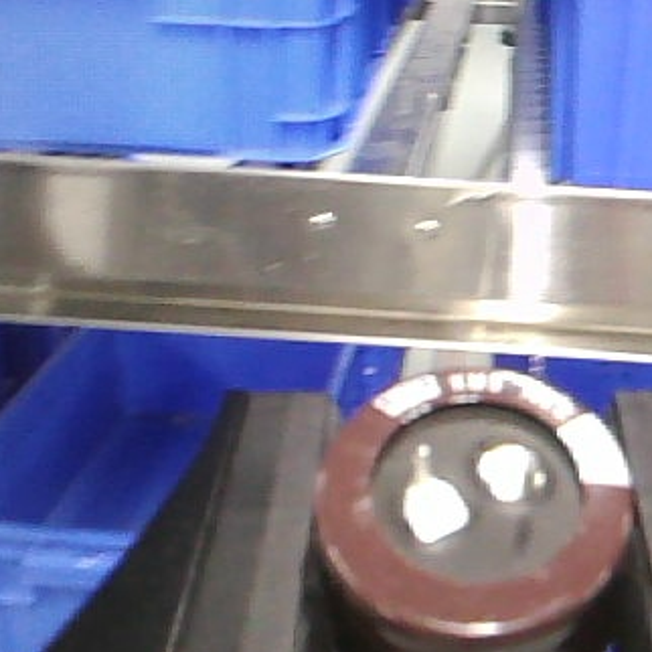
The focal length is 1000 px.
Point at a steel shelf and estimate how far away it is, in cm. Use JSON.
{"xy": [470, 270], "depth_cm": 54.2}
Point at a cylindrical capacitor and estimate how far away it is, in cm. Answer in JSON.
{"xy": [474, 517], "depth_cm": 9.1}
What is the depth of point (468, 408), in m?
0.10
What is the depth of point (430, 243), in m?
0.54
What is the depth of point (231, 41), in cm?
55.8
